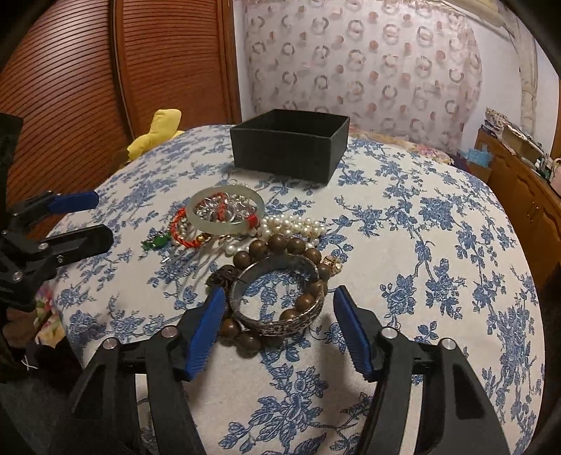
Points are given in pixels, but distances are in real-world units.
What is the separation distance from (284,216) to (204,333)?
133 millimetres

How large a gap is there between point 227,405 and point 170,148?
0.45 meters

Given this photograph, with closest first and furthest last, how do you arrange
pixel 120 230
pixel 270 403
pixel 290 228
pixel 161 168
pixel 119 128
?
pixel 270 403 < pixel 290 228 < pixel 120 230 < pixel 161 168 < pixel 119 128

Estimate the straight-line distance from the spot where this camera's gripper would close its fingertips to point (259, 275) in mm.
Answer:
31

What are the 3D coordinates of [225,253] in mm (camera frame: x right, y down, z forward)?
(-44, 14, 174)

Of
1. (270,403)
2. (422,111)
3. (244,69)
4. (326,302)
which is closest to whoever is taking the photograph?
(270,403)

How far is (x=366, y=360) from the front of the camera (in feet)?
0.21

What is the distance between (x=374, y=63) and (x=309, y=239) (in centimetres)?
208.2

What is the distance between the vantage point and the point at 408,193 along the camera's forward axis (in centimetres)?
22.9

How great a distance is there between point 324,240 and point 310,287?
5.4 centimetres

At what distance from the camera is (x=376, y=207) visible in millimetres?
209

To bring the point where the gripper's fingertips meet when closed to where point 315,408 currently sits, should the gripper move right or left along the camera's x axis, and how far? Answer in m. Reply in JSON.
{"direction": "right", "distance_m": 0.018}

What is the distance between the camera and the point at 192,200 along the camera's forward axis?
191 mm

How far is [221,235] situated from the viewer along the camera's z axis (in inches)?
7.22

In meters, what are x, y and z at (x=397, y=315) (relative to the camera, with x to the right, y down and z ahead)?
(0.081, 0.054, 0.125)

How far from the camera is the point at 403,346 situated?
0.06 metres

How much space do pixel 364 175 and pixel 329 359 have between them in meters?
0.23

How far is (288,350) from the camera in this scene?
0.380 ft

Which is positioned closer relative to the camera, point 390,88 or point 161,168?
point 161,168

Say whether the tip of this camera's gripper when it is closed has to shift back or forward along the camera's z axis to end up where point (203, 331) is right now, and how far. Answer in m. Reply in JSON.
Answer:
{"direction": "back", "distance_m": 0.047}

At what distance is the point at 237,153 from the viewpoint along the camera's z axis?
0.26 meters

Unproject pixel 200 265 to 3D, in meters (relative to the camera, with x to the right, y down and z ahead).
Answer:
(-0.064, 0.023, 0.165)

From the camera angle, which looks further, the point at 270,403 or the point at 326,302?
the point at 326,302

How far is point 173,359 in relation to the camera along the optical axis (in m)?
0.06

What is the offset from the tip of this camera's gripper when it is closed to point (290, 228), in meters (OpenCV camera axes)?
(0.008, -0.042, 0.039)

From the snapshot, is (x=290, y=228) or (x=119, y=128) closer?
(x=290, y=228)

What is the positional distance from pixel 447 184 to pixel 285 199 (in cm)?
25.2
